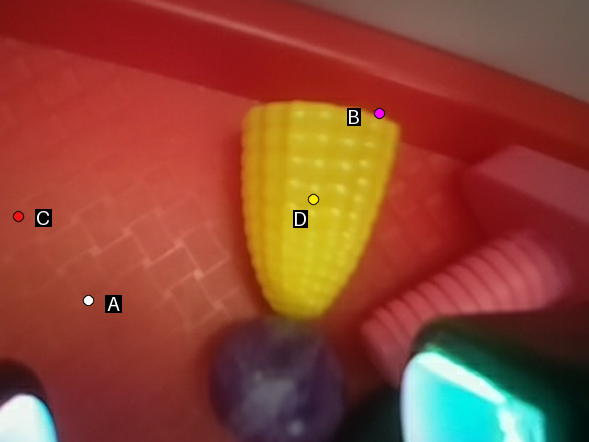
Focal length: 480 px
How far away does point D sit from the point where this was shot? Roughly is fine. 9 centimetres.
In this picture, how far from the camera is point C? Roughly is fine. 10 centimetres.
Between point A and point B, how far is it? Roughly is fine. 8 centimetres.
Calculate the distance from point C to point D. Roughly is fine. 6 centimetres.
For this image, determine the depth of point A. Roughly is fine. 10 centimetres.
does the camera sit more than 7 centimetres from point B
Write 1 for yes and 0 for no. 1
